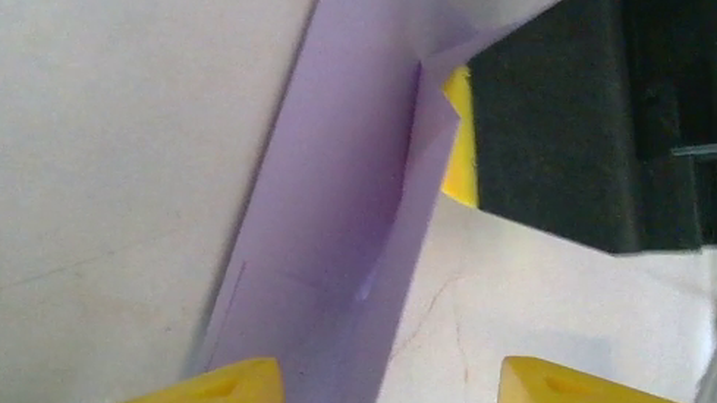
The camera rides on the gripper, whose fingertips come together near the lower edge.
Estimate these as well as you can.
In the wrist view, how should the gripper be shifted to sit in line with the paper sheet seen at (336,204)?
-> 0.013 m left and 0.001 m up
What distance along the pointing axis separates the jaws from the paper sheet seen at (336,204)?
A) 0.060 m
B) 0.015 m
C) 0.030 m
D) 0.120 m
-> A) 0.060 m
